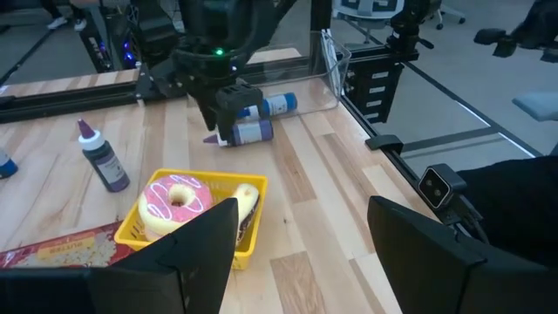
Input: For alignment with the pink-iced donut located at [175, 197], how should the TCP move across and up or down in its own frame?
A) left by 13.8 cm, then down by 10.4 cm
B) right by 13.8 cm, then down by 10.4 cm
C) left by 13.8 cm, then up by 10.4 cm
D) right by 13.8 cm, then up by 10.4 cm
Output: A
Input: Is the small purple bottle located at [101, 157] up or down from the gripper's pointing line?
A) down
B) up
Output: A
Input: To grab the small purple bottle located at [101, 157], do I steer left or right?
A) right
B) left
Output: B
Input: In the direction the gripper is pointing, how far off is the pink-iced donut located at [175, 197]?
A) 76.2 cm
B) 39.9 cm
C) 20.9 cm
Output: C
